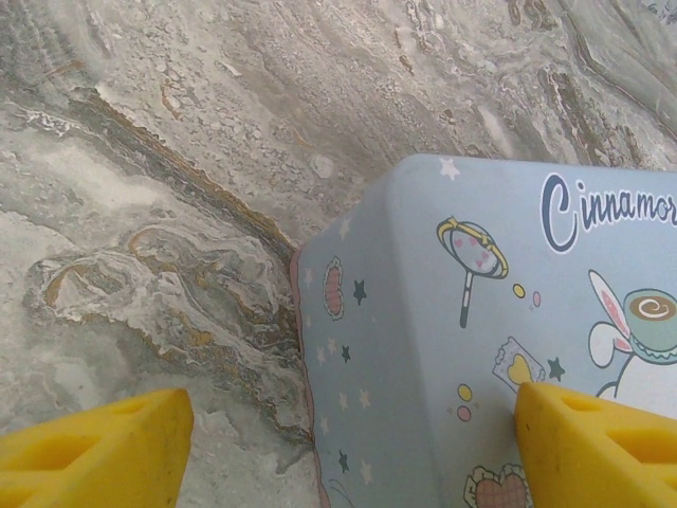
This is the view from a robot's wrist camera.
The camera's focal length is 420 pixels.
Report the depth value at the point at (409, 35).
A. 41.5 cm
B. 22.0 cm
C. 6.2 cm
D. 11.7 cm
B

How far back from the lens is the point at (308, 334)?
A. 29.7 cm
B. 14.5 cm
B

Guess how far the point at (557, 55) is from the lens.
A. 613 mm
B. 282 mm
B

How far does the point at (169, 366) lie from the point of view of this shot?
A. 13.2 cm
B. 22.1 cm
A

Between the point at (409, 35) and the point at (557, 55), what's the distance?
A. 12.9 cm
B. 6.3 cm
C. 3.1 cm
A

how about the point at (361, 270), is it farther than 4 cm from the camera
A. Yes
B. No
A

